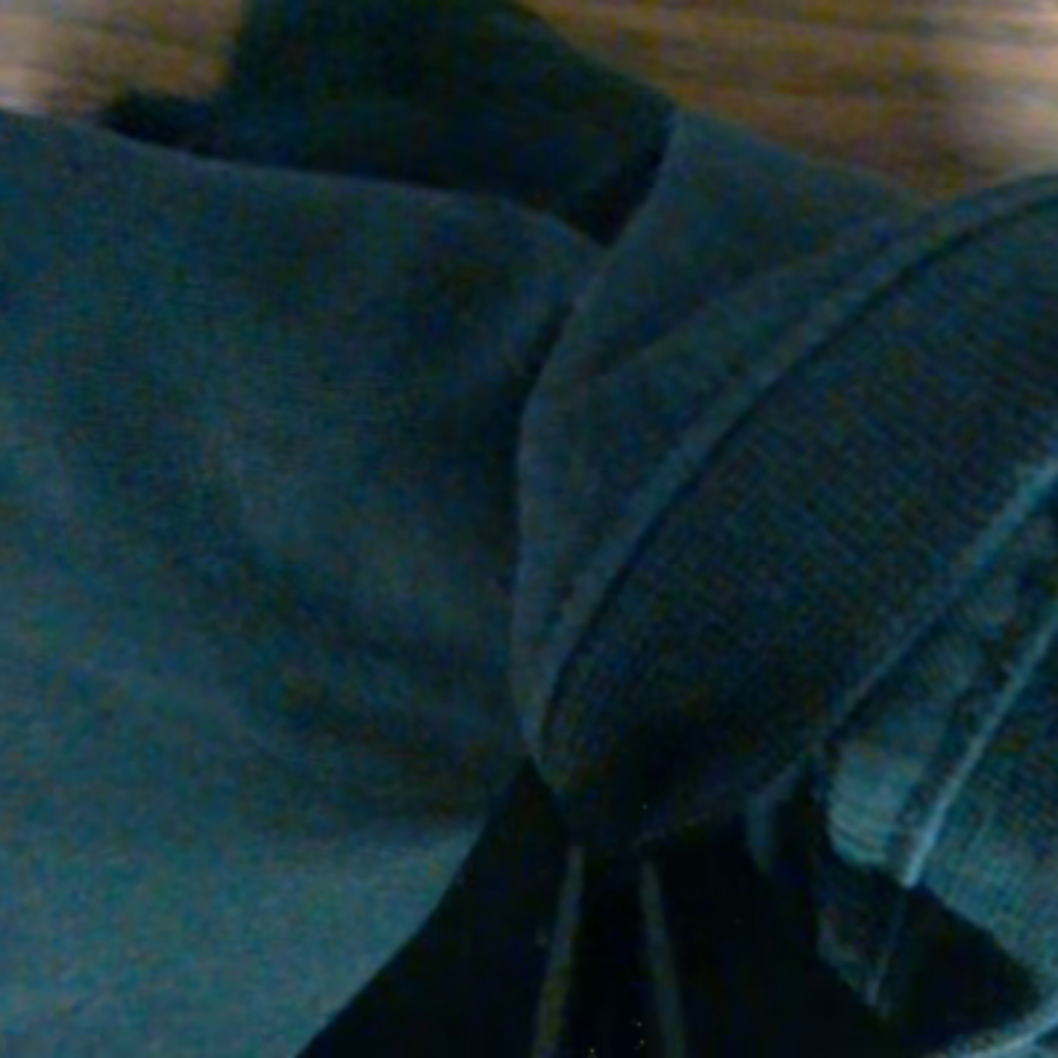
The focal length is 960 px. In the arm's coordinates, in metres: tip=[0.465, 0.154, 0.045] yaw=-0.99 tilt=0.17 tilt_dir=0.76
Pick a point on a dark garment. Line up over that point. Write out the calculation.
Dark garment: at (398, 451)
Spot straight below the gripper: (619, 664)
Gap right in the picture ≈ -0.031 m
Gap up in the picture ≈ 0.033 m
Picture right, in the arm's axes = (cos(yaw), sin(yaw)) = (cos(-0.99), sin(-0.99)) = (0.549, -0.836)
Picture up, in the arm's axes = (-sin(yaw), cos(yaw)) = (0.836, 0.549)
Move = gap right × picture right + gap up × picture up = -0.031 × (0.549, -0.836) + 0.033 × (0.836, 0.549) = (0.011, 0.044) m
Target = tip + move = (0.465, 0.154) + (0.011, 0.044) = (0.476, 0.198) m
Length of the move = √(0.011² + 0.044²) = 0.045 m
Lined up to begin with (within 0.02 m)? 0.045 ≥ 0.02, so no
